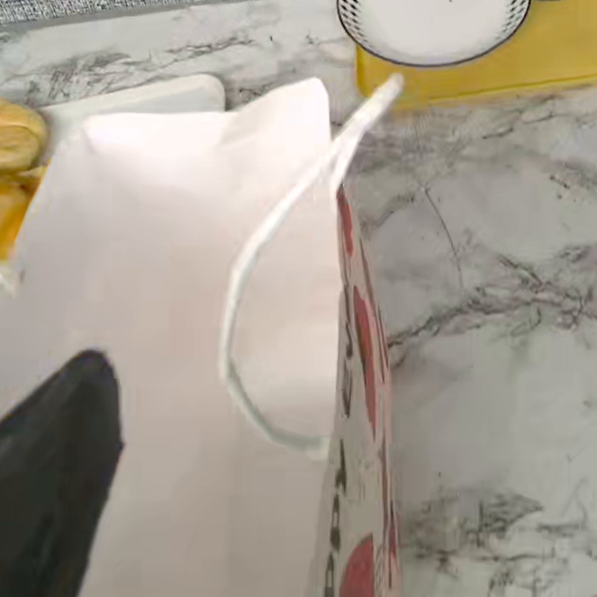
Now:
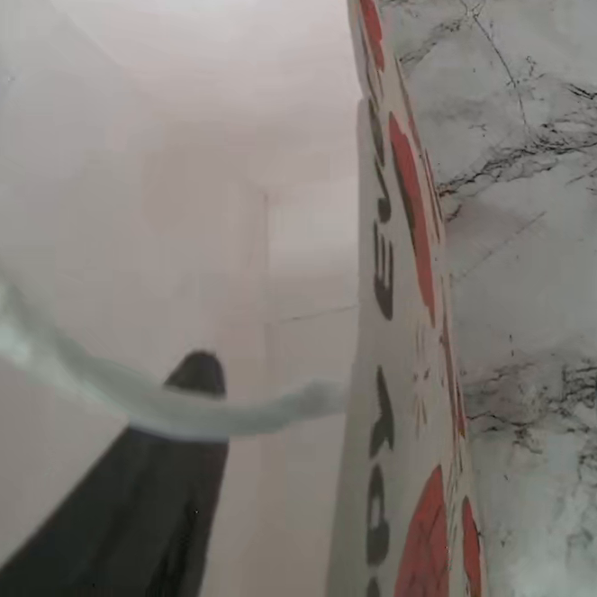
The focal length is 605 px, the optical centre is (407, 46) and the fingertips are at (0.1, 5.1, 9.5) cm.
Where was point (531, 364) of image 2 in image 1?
[455, 498]
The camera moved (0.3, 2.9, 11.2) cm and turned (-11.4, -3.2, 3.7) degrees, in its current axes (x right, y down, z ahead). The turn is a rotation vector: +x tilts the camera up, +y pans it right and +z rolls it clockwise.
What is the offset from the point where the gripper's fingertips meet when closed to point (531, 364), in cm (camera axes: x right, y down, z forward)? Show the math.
Match in image 1: (455, 498)
Lens distortion: small, but non-square pixels can throw off triangulation
Depth: about 32.5 cm
Right of the camera: about 6.7 cm
Down from the camera: about 16.0 cm
Offset = (right, down, depth) - fingertips = (6.7, 16.0, 32.5) - (0.1, 5.1, 9.5) = (6.6, 10.9, 23.0) cm
Between the fingers? no
